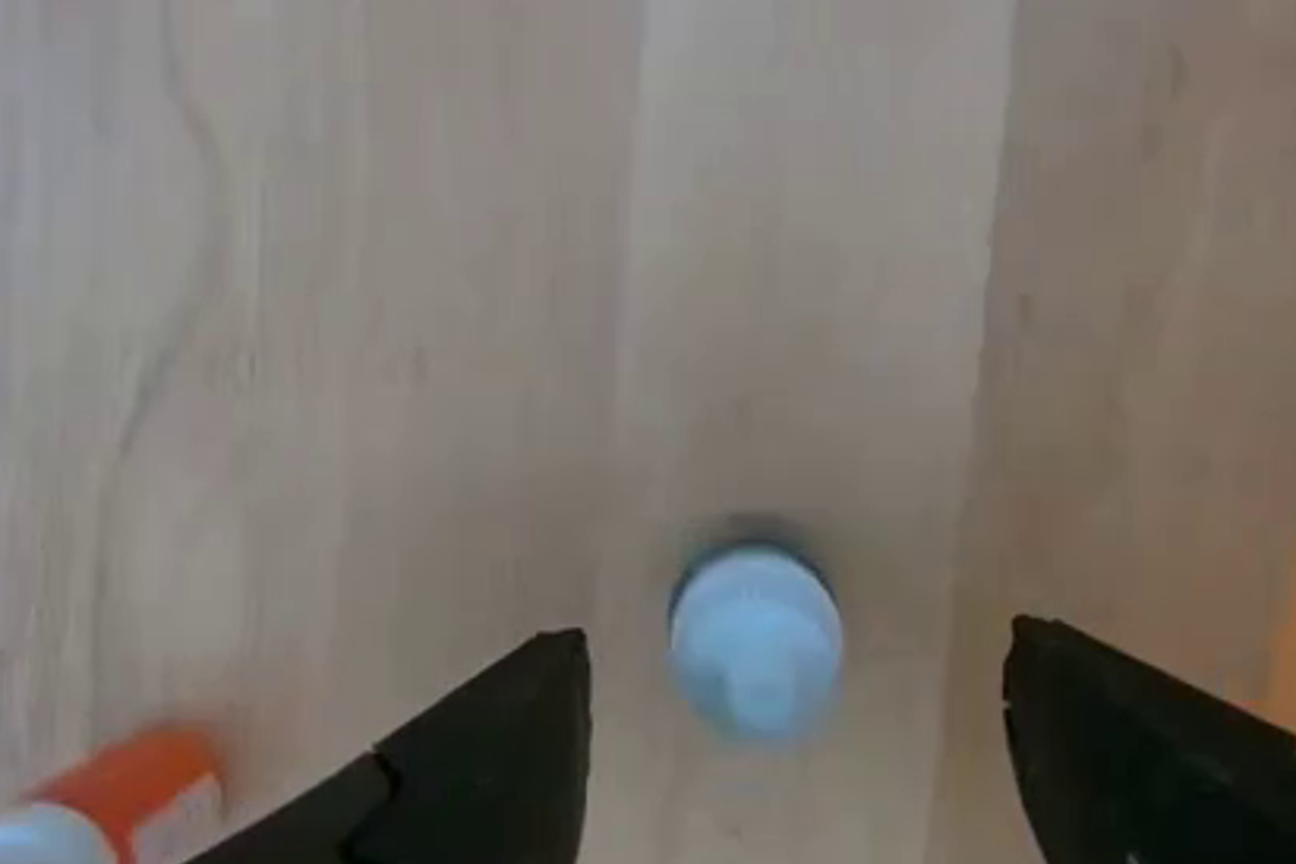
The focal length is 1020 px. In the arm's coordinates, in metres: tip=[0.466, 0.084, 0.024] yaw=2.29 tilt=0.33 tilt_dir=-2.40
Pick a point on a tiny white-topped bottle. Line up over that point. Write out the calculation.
Tiny white-topped bottle: pixel (755, 654)
Spot straight below the gripper: (790, 649)
Offset right in the image ≈ -0.004 m
Offset up in the image ≈ 0.002 m
Image right, in the arm's axes = (cos(yaw), sin(yaw)) = (cos(2.29), sin(2.29)) = (-0.659, 0.752)
Image up, in the arm's axes = (-sin(yaw), cos(yaw)) = (-0.752, -0.659)
Move = offset right × image right + offset up × image up = -0.004 × (-0.659, 0.752) + 0.002 × (-0.752, -0.659) = (0.001, -0.004) m
New position = tip + move = (0.466, 0.084) + (0.001, -0.004) = (0.467, 0.080) m
Distance to move = √(0.001² + (-0.004)²) = 0.004 m
Lined up before moving (within 0.02 m)? 0.004 < 0.02, so yes
